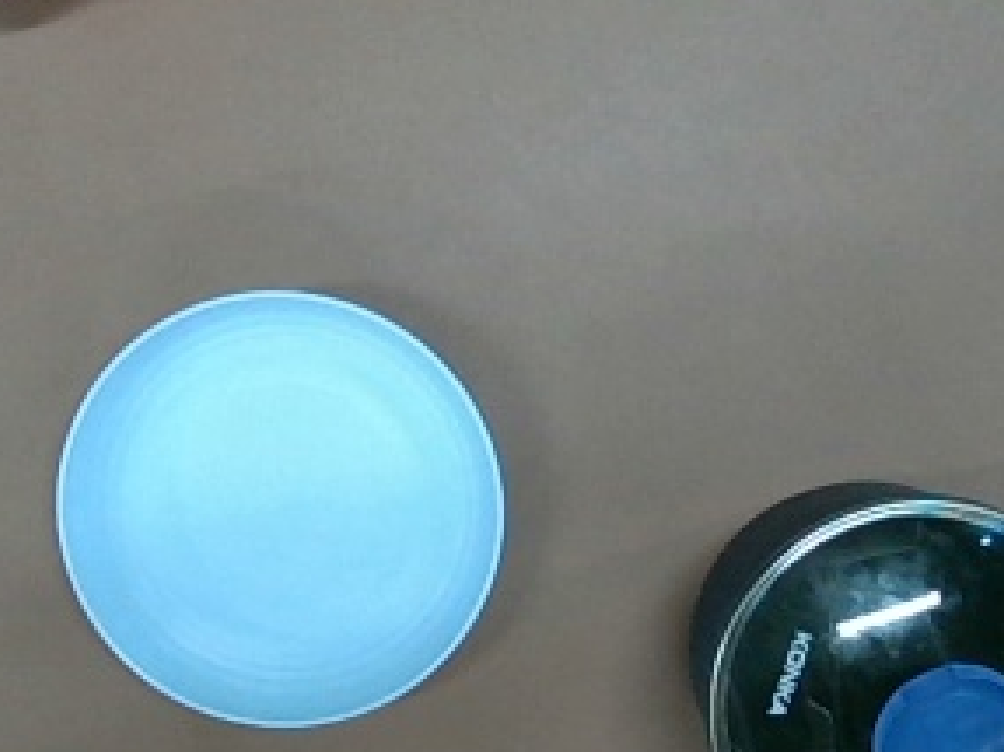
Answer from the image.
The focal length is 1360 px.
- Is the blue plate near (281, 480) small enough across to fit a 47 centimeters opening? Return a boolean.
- True
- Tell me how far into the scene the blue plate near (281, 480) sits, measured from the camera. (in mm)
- I'd estimate 626 millimeters.
